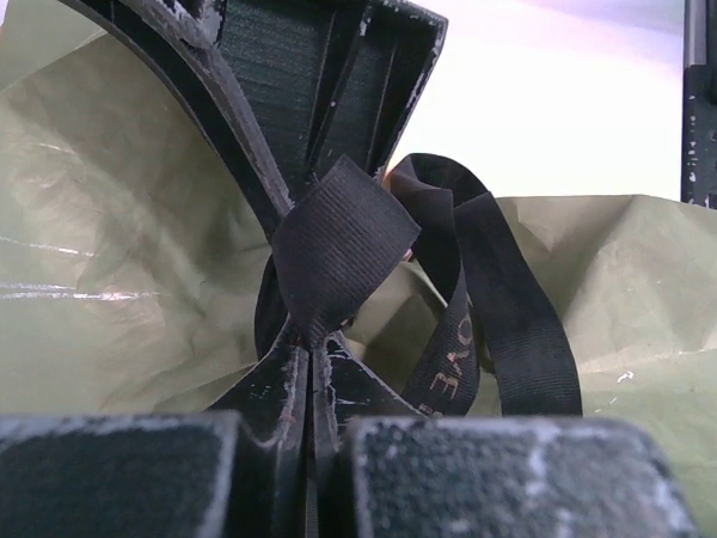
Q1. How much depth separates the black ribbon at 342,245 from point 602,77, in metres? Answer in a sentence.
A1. Point 602,77 is farther from the camera than the black ribbon at 342,245 by 0.24 meters.

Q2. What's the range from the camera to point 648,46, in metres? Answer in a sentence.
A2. Seen from the camera, point 648,46 lies at a depth of 0.37 meters.

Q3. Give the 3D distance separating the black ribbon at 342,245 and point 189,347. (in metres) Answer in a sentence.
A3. The actual distance between the black ribbon at 342,245 and point 189,347 is close to 0.10 meters.

